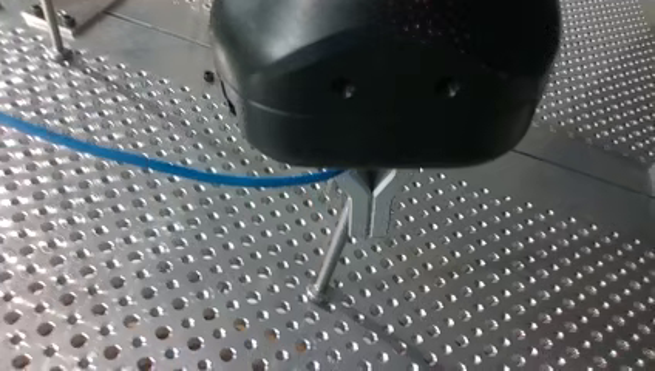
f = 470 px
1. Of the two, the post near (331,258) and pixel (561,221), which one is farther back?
pixel (561,221)
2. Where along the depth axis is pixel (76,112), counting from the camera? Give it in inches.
15
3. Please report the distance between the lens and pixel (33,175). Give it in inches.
13
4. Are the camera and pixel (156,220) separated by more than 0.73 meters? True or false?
false
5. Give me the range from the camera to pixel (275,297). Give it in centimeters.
31
